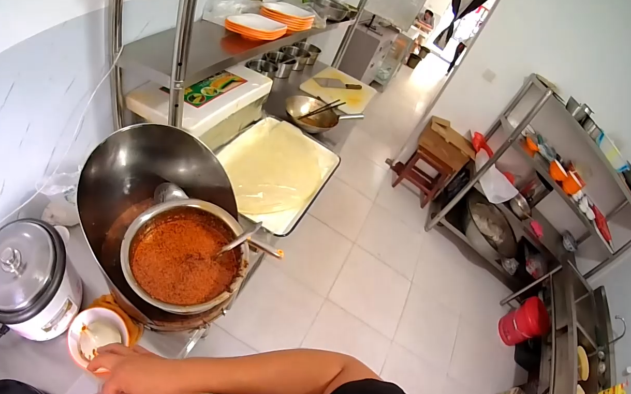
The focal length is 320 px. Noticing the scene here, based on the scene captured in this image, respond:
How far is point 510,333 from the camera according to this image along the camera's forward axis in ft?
6.942

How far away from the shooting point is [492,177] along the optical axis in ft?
7.032

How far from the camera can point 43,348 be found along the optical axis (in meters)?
0.529

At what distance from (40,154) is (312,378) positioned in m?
0.853

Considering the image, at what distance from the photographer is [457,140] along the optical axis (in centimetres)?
235.8

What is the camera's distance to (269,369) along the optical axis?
0.337 m

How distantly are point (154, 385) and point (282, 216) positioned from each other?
2.271 feet

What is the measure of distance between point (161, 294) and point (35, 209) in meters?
0.546

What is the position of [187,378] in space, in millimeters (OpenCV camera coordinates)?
(-149, 210, 306)

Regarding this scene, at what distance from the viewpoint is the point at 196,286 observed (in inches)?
24.08

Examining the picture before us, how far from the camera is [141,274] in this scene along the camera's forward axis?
58.2 centimetres

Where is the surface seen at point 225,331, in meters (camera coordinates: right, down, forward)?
(-0.441, 0.658, 1.425)

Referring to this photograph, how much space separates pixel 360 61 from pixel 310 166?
85.72 inches

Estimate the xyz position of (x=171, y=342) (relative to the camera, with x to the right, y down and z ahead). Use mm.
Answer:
(-367, 367, 691)

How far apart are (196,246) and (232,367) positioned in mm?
403

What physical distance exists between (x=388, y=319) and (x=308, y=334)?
1.965 ft

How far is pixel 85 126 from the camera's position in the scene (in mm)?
741

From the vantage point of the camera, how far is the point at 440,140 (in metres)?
2.391
